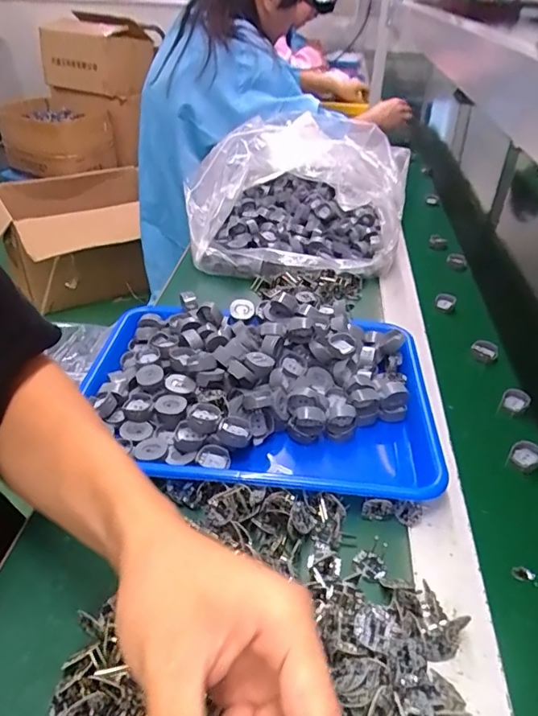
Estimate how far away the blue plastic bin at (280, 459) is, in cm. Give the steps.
Endpoints: (80, 385), (433, 418)
True size ≈ 34.8 cm
Size in pixels = √((433 − 80)² + (418 − 385)²) = 355 px
Focal length ≈ 510 px
Distance from the camera = focal length × true size / size in pixels = 510 × 34.8 / 355 = 50.0 cm
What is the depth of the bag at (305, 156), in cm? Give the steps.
Endpoints: (185, 194), (403, 194)
True size ≈ 34.5 cm
Size in pixels = 403 − 185 = 218 px
Distance from the camera = focal length × true size / size in pixels = 510 × 34.5 / 218 = 80.7 cm
